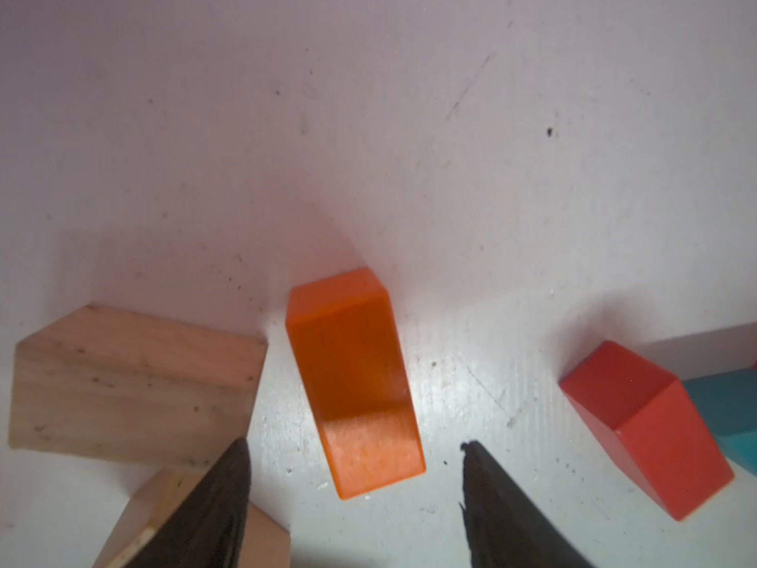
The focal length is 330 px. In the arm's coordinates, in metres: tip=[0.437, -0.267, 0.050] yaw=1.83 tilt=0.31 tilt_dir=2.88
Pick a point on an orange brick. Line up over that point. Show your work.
Orange brick: pixel (354, 386)
Spot straight below the gripper: (349, 442)
Gap right in the picture ~ 0.002 m
Gap up in the picture ~ 0.018 m
Picture right, in the arm's axes = (cos(yaw), sin(yaw)) = (cos(1.83), sin(1.83)) = (-0.256, 0.967)
Picture up, in the arm's axes = (-sin(yaw), cos(yaw)) = (-0.967, -0.256)
Move = gap right * picture right + gap up * picture up = 0.002 * (-0.256, 0.967) + 0.018 * (-0.967, -0.256) = (-0.018, -0.003) m
New position = tip + move = (0.437, -0.267) + (-0.018, -0.003) = (0.419, -0.270) m
Distance to move = sqrt((-0.018)**2 + (-0.003)**2) = 0.018 m
Lined up already (within 0.02 m)? 0.018 < 0.02, so yes
